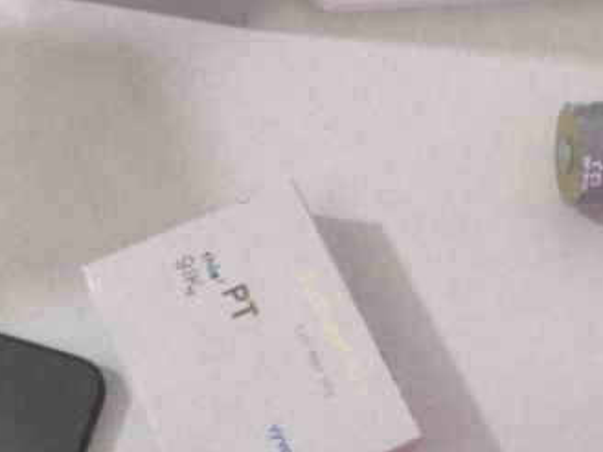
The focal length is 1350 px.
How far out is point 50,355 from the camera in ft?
1.292

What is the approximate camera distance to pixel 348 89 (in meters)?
0.440

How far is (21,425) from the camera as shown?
1.267 feet

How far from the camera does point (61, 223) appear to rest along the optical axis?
417 millimetres

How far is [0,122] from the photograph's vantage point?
42.7 centimetres

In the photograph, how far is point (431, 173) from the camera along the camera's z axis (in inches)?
16.98

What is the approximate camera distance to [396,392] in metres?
0.377
